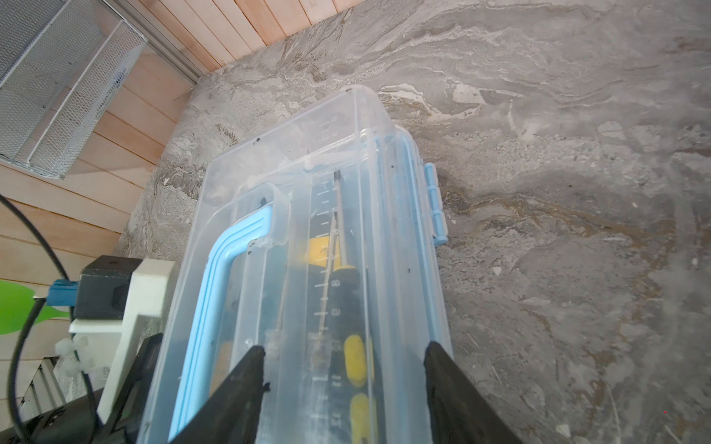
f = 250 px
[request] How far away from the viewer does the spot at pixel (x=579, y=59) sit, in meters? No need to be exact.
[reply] 0.20m.
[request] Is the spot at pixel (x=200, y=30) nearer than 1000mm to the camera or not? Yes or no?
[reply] Yes.
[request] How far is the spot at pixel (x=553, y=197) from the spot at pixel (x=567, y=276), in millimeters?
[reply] 53mm.
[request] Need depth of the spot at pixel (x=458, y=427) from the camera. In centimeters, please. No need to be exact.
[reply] 7cm.
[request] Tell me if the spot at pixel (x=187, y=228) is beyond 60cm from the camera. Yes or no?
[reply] No.
